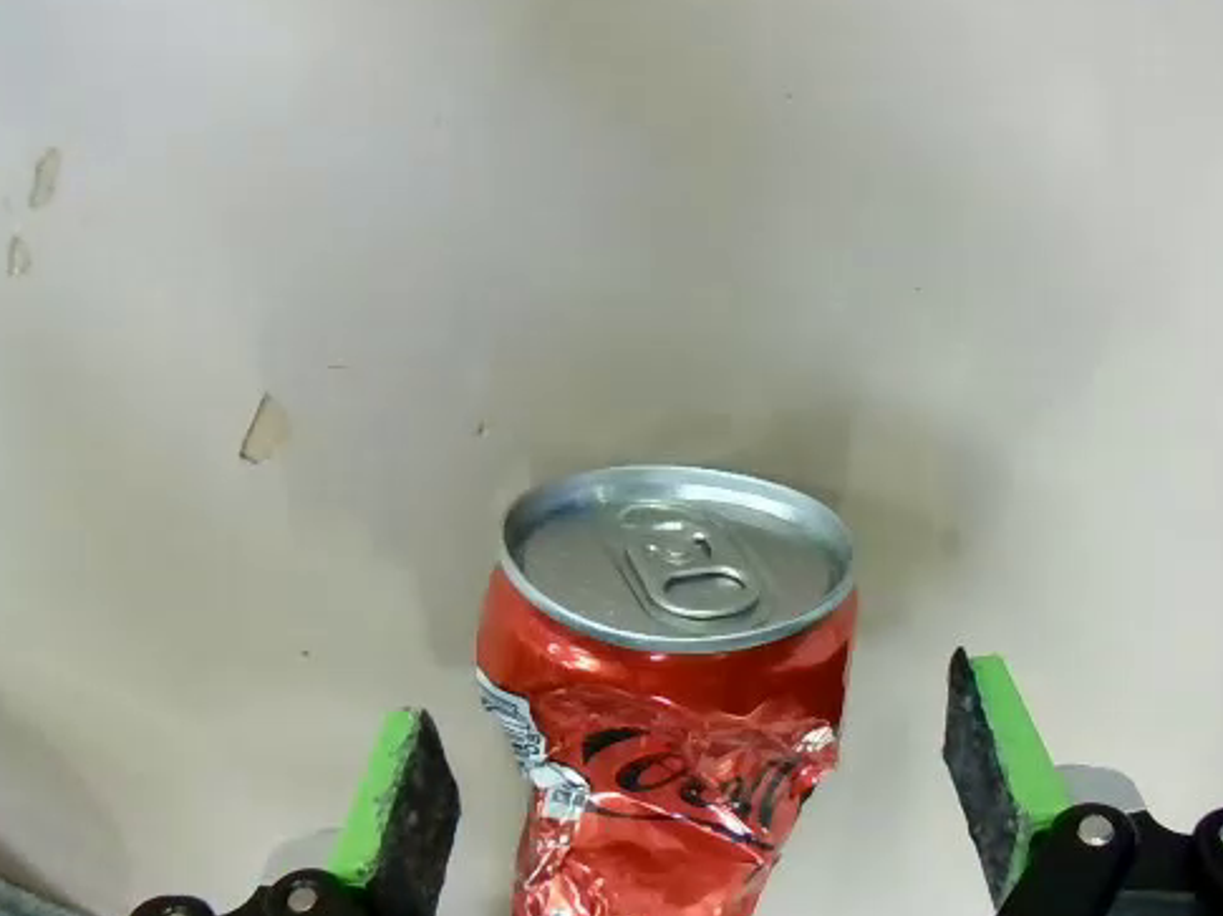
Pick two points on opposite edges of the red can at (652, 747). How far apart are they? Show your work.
Real size ≈ 4.6 cm
Endpoints: (516, 757), (838, 734)
Size in pixels = √((838 − 516)² + (757 − 734)²) = 323 px
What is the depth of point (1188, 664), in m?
0.179
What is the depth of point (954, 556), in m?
0.162
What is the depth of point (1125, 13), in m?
0.128
